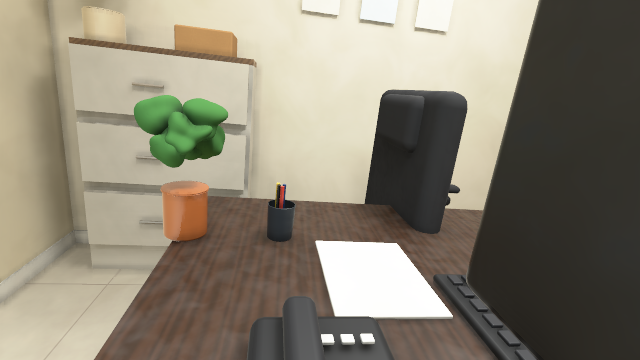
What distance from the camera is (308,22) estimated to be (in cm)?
186.9

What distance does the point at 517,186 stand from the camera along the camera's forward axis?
19.4 centimetres

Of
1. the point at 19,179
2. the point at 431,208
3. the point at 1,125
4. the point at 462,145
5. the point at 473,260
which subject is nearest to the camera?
the point at 473,260

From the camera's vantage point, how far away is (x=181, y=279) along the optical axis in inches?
23.70

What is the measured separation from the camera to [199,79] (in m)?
1.560

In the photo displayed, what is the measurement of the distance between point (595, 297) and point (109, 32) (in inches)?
77.52

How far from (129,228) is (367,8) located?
185.2cm

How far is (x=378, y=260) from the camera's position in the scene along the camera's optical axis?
2.414ft

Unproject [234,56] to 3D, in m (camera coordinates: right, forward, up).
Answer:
(-0.461, 1.699, 0.666)

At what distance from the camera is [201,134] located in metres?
0.655

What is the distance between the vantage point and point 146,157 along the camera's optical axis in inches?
63.41

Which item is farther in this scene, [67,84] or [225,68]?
[67,84]

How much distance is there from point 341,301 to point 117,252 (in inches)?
67.78

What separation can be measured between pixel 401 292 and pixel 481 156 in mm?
1973

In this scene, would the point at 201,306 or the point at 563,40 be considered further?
the point at 201,306

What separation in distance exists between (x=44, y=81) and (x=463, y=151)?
257.7cm

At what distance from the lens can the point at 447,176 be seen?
89.4cm

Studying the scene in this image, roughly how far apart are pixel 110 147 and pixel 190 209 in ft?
3.884

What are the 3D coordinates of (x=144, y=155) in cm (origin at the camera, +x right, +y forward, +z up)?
(-90.6, 162.7, 12.6)

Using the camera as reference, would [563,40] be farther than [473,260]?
No

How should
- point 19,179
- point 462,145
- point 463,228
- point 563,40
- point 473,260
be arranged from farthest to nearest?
point 462,145
point 19,179
point 463,228
point 473,260
point 563,40

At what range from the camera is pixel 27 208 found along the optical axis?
1.622 meters

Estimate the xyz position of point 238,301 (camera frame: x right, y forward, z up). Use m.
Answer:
(-0.145, 0.559, -0.216)
